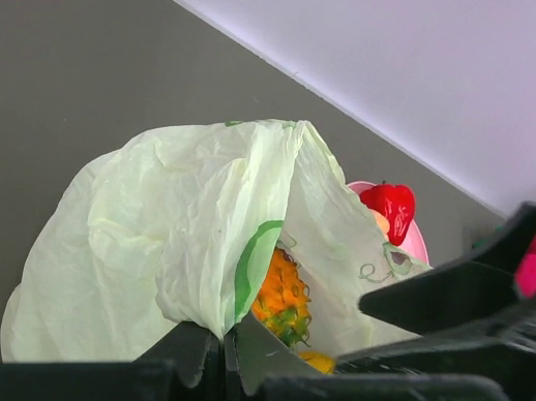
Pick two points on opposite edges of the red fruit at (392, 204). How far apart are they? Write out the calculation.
Actual size ~ 7.1 cm
Edges: (379, 185), (408, 227)
Apparent size = sqrt((408 - 379)**2 + (227 - 185)**2) = 51 px
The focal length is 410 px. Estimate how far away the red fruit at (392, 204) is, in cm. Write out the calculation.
Depth = focal length * actual size / apparent size = 410 * 7.1 / 51 = 57.1 cm
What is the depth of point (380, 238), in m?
0.31
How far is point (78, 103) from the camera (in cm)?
44.4
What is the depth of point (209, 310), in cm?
10.3
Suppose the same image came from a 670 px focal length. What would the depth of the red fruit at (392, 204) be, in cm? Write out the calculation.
Depth = focal length * actual size / apparent size = 670 * 7.1 / 51 = 93.3 cm
